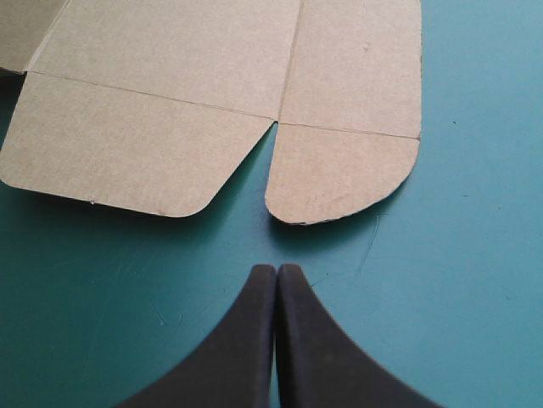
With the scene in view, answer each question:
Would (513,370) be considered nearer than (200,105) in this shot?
Yes

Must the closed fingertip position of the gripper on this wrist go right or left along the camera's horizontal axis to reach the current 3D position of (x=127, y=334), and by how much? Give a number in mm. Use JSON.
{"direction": "left", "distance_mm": 78}

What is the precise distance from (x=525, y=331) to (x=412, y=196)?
0.091 meters

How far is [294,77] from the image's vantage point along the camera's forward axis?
31.3 centimetres

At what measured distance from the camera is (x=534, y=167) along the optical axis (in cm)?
26.7

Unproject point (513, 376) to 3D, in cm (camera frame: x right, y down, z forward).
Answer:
(12.0, 9.5, 20.9)

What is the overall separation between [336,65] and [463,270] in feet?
0.560

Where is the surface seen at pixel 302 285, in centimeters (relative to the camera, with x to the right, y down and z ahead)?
(0.8, 2.5, 10.4)

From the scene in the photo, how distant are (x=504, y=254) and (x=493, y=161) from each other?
0.063 meters

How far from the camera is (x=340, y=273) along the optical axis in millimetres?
238

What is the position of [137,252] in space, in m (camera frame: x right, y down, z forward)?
(-0.079, 0.040, 0.251)

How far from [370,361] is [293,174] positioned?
0.647 feet

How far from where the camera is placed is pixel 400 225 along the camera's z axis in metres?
0.251

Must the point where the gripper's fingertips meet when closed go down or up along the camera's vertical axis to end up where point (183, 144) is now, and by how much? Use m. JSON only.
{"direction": "up", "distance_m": 0.059}

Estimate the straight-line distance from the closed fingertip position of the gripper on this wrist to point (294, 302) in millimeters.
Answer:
28

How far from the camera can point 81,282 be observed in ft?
0.797

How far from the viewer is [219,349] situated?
0.250ft

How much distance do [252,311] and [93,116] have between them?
0.247 m

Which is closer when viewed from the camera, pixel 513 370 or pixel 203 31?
pixel 513 370

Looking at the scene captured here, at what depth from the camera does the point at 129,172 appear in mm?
268

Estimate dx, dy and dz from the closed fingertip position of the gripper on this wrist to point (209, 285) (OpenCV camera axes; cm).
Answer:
(-3.6, 2.5, 11.6)

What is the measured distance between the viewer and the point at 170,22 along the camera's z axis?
34.3 centimetres

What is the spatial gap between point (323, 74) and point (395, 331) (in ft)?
0.608

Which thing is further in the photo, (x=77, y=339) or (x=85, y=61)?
(x=85, y=61)

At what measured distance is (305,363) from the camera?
0.072 metres
